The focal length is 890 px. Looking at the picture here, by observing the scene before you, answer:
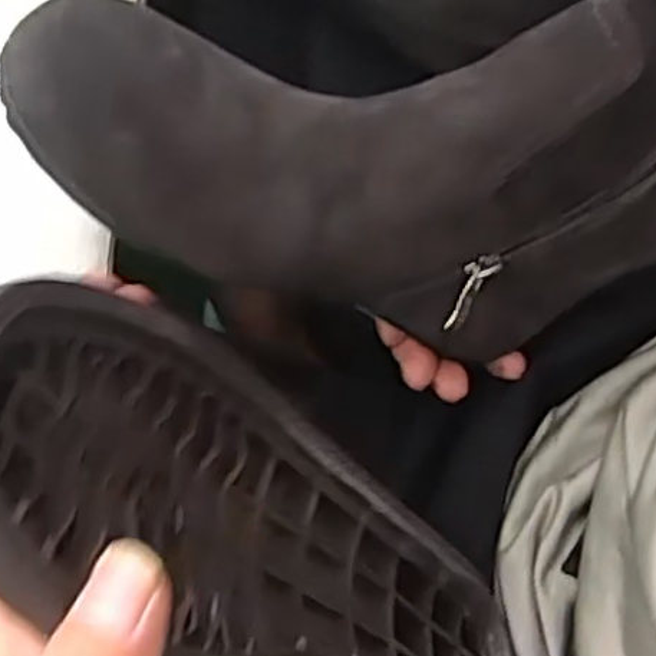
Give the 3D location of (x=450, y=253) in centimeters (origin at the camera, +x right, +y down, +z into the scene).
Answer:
(4.2, -2.6, 33.7)

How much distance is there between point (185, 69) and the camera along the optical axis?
0.285 meters

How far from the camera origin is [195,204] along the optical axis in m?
0.277

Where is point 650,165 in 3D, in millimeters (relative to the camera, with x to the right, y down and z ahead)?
(106, -54, 329)

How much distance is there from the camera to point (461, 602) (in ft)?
1.230

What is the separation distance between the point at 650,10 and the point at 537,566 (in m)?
0.221

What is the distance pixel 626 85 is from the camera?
0.294 m

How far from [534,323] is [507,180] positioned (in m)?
0.105

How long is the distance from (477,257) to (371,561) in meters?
0.120

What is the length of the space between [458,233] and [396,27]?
141mm

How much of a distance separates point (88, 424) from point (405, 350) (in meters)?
0.198

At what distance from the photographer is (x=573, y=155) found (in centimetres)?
31.1

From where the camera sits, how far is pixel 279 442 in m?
0.305

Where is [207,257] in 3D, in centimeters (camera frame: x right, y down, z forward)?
(-4.1, -2.3, 29.3)

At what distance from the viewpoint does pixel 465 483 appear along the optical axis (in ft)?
1.523

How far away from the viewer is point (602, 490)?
0.385 m

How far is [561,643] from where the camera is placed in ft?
1.260
